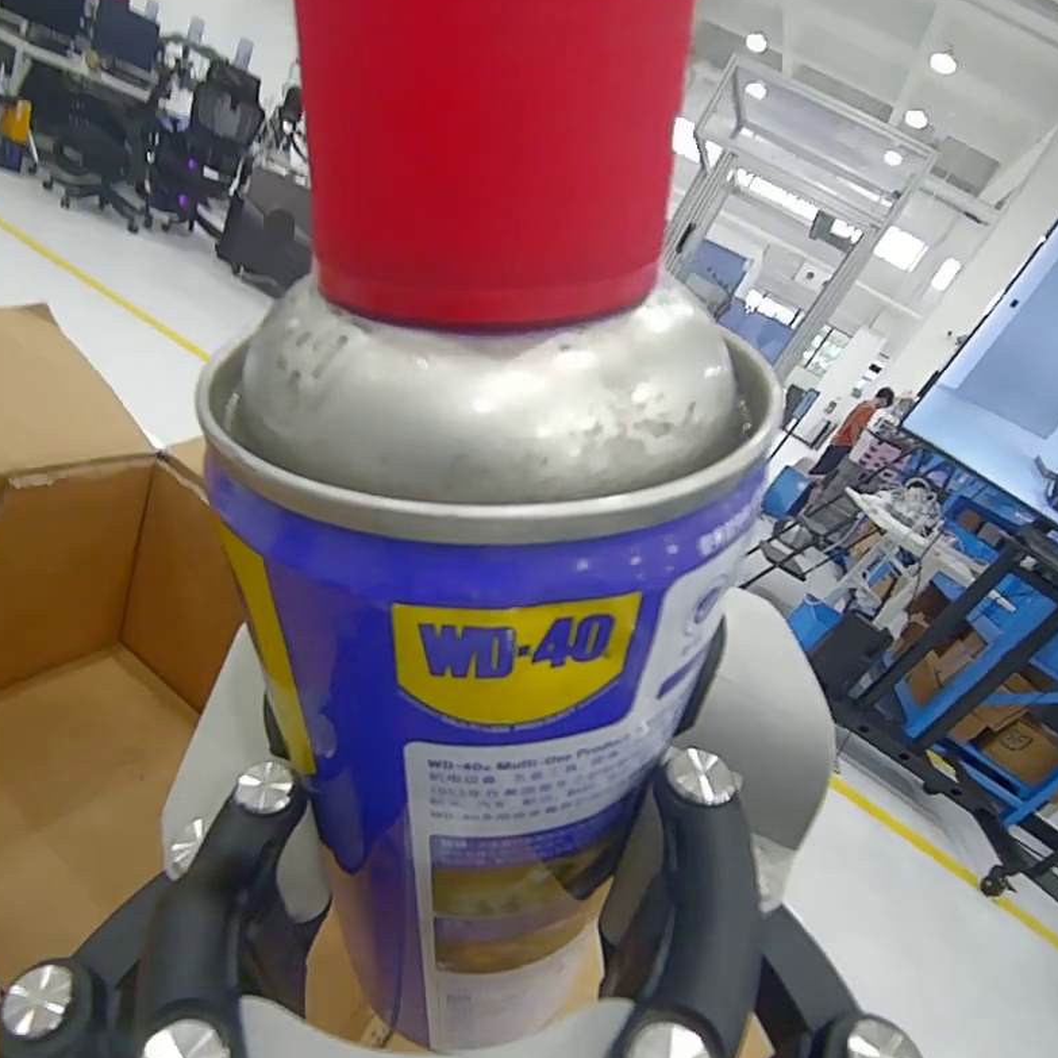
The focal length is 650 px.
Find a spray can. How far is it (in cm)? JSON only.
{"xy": [483, 530], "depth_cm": 5.6}
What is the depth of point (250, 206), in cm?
379.3
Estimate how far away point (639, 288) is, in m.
0.06
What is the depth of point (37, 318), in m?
0.38
